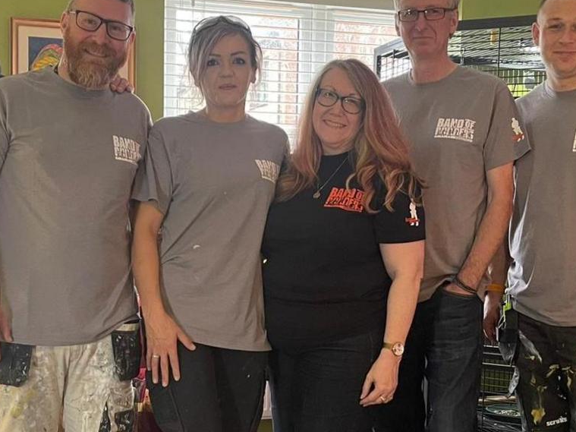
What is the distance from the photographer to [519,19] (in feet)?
7.72

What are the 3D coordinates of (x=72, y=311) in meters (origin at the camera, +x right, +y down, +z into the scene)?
(-0.51, 0.22, 1.49)

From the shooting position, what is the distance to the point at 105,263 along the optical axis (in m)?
1.54

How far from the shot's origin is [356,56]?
3150 millimetres

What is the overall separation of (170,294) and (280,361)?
1.07 ft

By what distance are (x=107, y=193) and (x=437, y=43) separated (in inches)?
38.6

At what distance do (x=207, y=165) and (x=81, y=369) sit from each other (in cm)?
57

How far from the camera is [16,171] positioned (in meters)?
1.48

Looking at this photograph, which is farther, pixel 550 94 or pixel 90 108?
pixel 550 94

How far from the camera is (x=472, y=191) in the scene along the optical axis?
177cm

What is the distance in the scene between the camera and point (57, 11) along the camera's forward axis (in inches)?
103

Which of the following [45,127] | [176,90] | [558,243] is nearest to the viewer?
[45,127]

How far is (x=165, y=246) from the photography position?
1.59 meters

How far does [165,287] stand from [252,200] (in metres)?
0.31

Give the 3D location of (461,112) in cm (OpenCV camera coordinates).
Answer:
(46, -28, 176)

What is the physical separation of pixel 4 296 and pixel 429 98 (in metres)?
1.22

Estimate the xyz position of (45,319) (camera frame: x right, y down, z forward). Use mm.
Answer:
(-566, 240, 1482)

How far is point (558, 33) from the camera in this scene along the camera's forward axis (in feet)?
6.04

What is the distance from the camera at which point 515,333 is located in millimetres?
1908

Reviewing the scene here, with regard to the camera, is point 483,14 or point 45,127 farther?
point 483,14

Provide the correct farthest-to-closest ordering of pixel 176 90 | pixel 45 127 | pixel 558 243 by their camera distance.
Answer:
pixel 176 90, pixel 558 243, pixel 45 127

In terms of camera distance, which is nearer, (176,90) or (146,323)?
(146,323)

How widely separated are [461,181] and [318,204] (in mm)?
434
